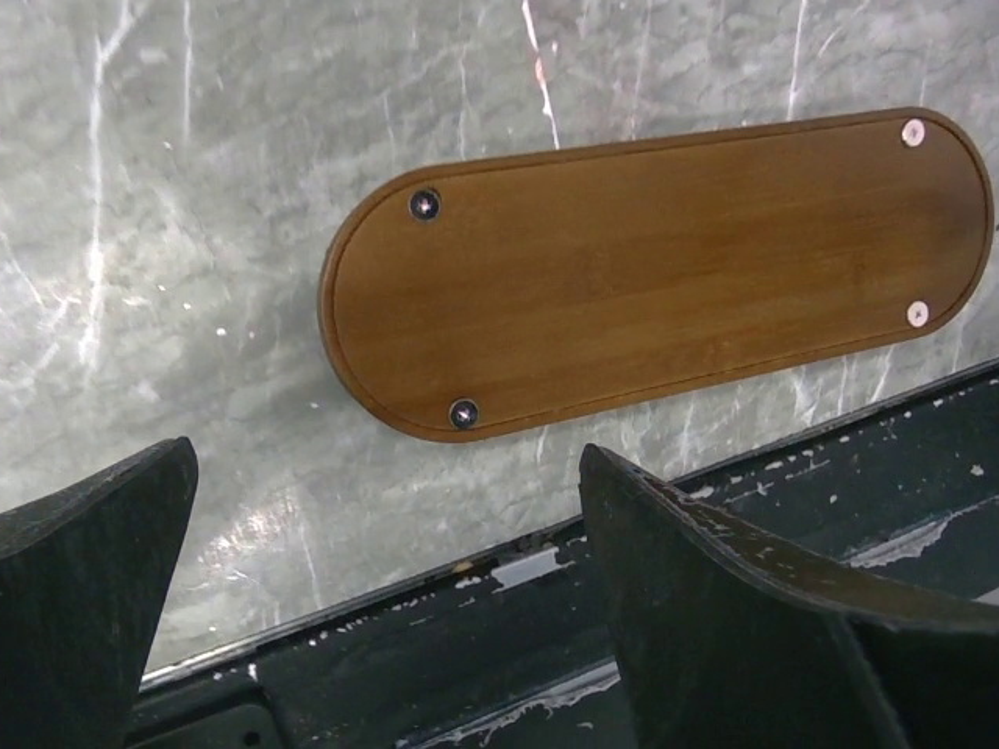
Prompt: Tell me the width of the long dark-brown oval wooden tray located at (622,273) in the real world.
A. 68 mm
B. 99 mm
Response: B

Prompt: How far back from the lens is the long dark-brown oval wooden tray located at (622,273)?
A. 260 mm
B. 373 mm
C. 770 mm
D. 536 mm
Response: A

